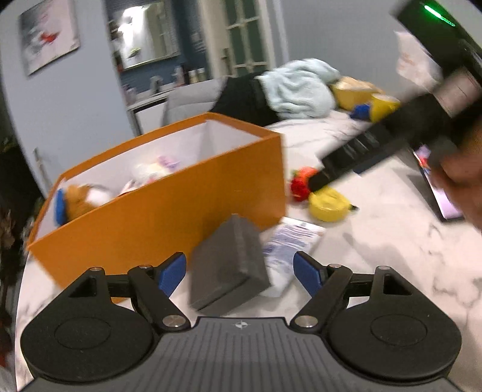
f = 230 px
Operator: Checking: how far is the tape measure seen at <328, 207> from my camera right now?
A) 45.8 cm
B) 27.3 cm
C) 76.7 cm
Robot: B) 27.3 cm
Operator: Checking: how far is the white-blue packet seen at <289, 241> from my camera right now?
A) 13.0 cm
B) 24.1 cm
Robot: B) 24.1 cm
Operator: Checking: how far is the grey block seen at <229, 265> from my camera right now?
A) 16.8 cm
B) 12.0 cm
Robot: A) 16.8 cm
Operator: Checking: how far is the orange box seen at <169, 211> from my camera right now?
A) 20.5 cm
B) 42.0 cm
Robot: A) 20.5 cm
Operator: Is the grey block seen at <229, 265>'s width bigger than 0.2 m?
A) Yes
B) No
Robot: B) No
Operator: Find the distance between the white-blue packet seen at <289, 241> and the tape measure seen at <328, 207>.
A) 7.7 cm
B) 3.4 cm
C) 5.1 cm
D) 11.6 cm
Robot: A) 7.7 cm
